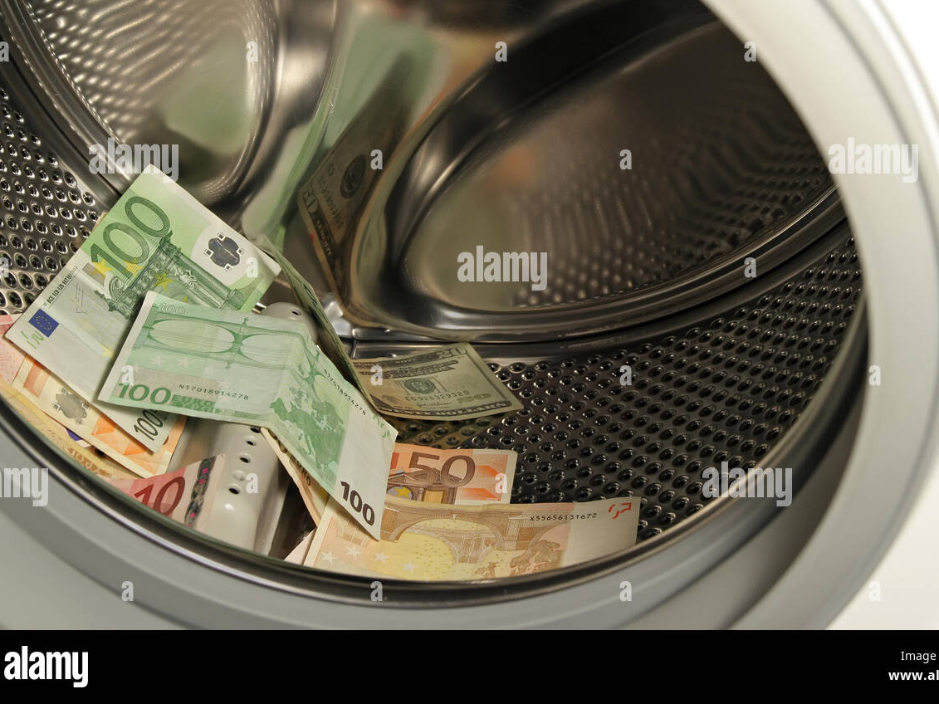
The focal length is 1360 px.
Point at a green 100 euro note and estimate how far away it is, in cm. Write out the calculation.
Position in the image: (258, 392)
Edges: (134, 325), (388, 463)
Size in pixels = √((388 − 134)² + (463 − 325)²) = 289 px
Real size ≈ 12.5 cm
Depth = focal length × real size ÷ size in pixels = 1360 × 12.5 ÷ 289 = 58.8 cm
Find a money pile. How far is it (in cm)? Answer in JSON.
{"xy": [271, 378], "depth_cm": 58.6}
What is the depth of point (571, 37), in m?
0.62
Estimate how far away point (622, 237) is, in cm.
64.1
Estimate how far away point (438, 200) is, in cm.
66.2
